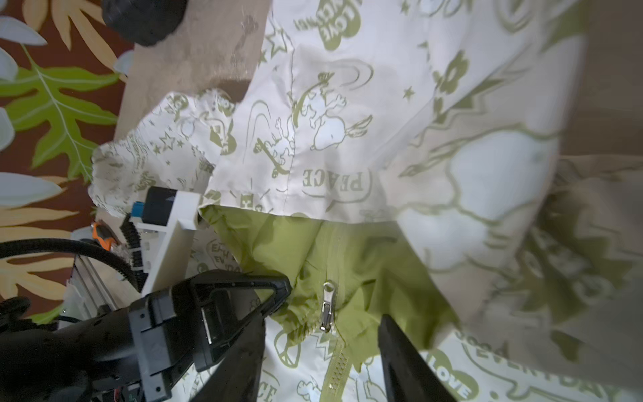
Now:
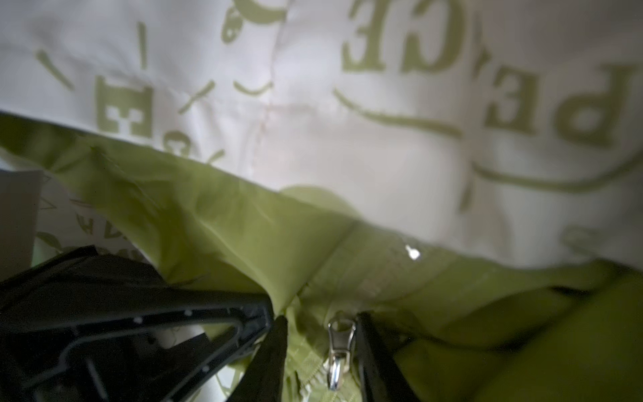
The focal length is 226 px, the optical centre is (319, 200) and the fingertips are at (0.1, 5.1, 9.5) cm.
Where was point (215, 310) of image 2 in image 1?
[263, 282]
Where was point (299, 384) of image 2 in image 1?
[306, 327]
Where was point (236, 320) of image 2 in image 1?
[273, 288]
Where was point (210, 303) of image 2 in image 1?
[261, 279]
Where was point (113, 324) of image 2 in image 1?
[225, 284]
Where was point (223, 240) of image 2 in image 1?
[266, 251]
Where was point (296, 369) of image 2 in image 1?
[307, 321]
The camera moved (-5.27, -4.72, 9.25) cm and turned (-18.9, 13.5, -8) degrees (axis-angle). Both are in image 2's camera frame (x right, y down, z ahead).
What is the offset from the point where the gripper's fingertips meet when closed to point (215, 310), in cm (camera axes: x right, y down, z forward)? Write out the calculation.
In image 1: (263, 282)
Lens distortion: small
With the camera's turn undone = (263, 282) rotated by (18.9, -13.5, 8) degrees = (200, 195)
Disparity in y = 195 − 310 = -115 px
Pixels from centre = 195 − 200 = -5 px
Depth = (focal length × move down − pixels from centre × move ahead) / disparity = (226 × (-4.72) − (-5) × 9.25) / (-115) = (-1066.72 − (-46.25)) / (-115) = -1020.47 / (-115) = 8.9 cm
Right of the camera ≈ -4.1 cm
Down from the camera ≈ 4.0 cm
Offset = (right, down, depth) − fingertips = (-4.1, 4.0, 8.9) − (0.1, 5.1, 9.5) = (-4.2, -1.1, -0.6) cm
Is that point where the fingertips would close? maybe
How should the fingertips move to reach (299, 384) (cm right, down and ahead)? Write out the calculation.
In image 1: (306, 327)
Lens distortion: small
With the camera's turn undone = (306, 327) rotated by (18.9, -13.5, 8) degrees = (244, 239)
Disparity in y = 239 − 384 = -145 px
Pixels from centre = 239 − 200 = 39 px
Depth = (focal length × move down − pixels from centre × move ahead) / disparity = (226 × (-4.72) − 39 × 9.25) / (-145) = (-1066.72 − 360.75) / (-145) = -1427.47 / (-145) = 9.8 cm
Right of the camera ≈ -0.9 cm
Down from the camera ≈ 7.5 cm
Offset = (right, down, depth) − fingertips = (-0.9, 7.5, 9.8) − (0.1, 5.1, 9.5) = (-1.0, 2.4, 0.3) cm
Is that point where the fingertips would close? no
